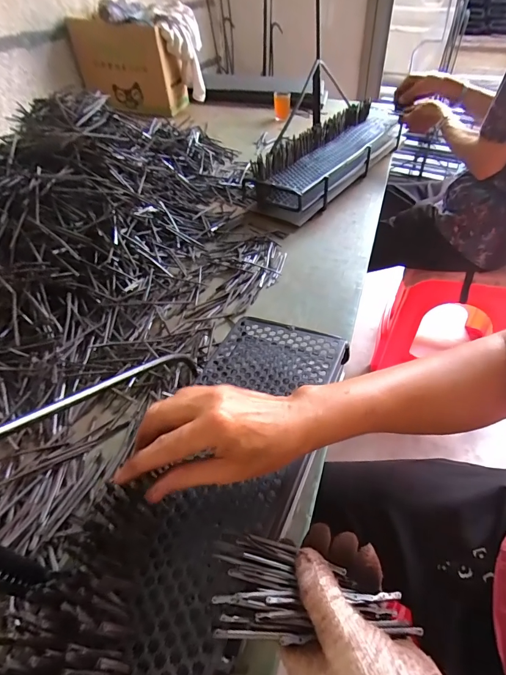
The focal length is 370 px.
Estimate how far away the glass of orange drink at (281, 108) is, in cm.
124.2
